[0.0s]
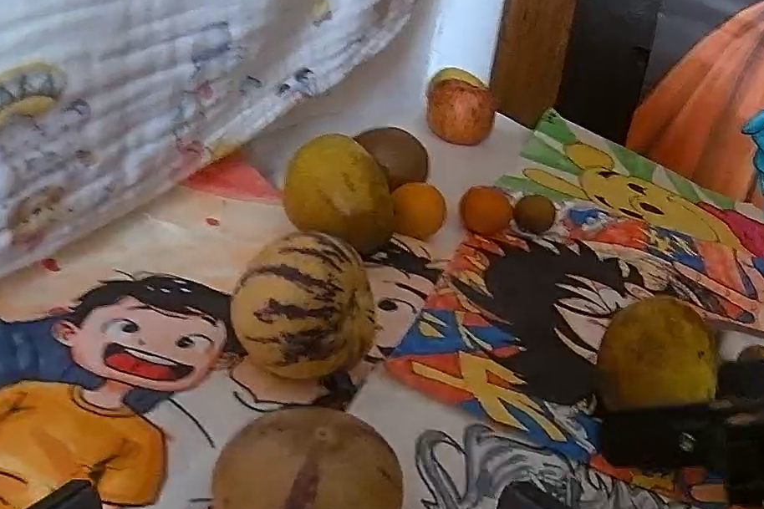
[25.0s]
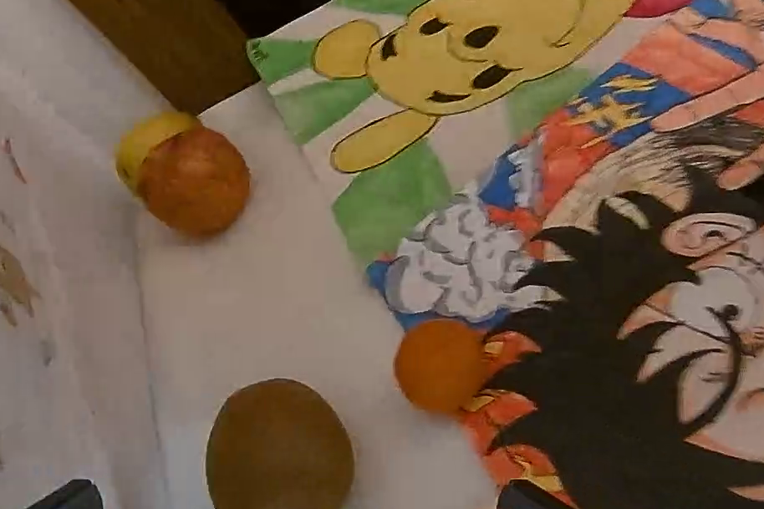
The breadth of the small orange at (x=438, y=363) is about 0.03 m.
